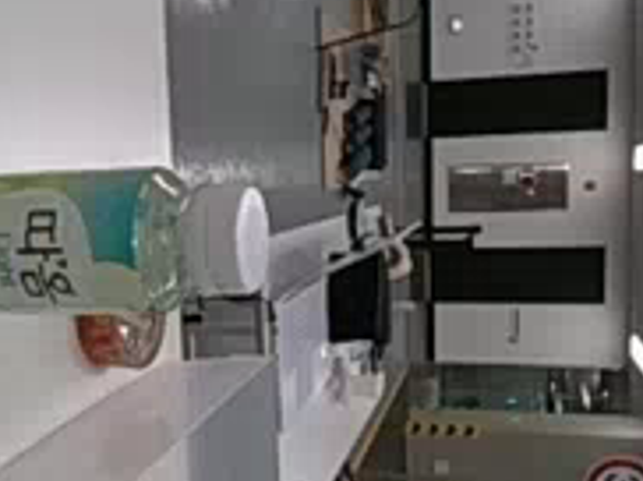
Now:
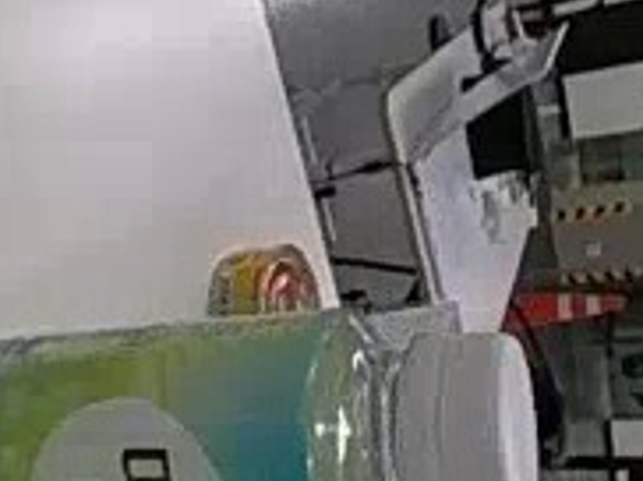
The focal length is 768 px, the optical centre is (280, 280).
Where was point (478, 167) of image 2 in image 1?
[333, 330]
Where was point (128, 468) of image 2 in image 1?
[30, 221]
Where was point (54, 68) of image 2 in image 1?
[14, 72]
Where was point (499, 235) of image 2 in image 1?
[343, 396]
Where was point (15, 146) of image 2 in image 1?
out of view
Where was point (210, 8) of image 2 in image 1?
[129, 87]
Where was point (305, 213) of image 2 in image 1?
hidden
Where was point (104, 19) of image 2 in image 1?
[54, 58]
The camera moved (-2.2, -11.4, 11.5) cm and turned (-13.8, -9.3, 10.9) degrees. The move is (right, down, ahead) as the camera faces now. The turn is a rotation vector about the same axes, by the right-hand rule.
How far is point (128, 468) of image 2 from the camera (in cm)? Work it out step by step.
In image 1: (30, 221)
Lens distortion: small
With the camera's turn undone = (30, 221) rotated by (13.8, 9.3, -10.9) degrees = (130, 73)
Parallax in y = 73 - 468 = -395 px
Pixels from centre = 73 - 280 = -207 px
Depth = (focal length * move down - pixels from centre * move ahead) / parallax = (768 * (-11.4) - (-207) * 11.5) / (-395) = (-8755.2 - (-2380.5)) / (-395) = -6374.7 / (-395) = 16.1 cm
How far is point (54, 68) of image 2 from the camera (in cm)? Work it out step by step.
In image 1: (14, 72)
Lens distortion: small
With the camera's turn undone = (14, 72) rotated by (13.8, 9.3, -10.9) degrees = (76, -81)
Parallax in y = -81 - 68 = -149 px
Pixels from centre = -81 - 280 = -361 px
Depth = (focal length * move down - pixels from centre * move ahead) / parallax = (768 * (-11.4) - (-361) * 11.5) / (-149) = (-8755.2 - (-4151.5)) / (-149) = -4603.7 / (-149) = 30.9 cm
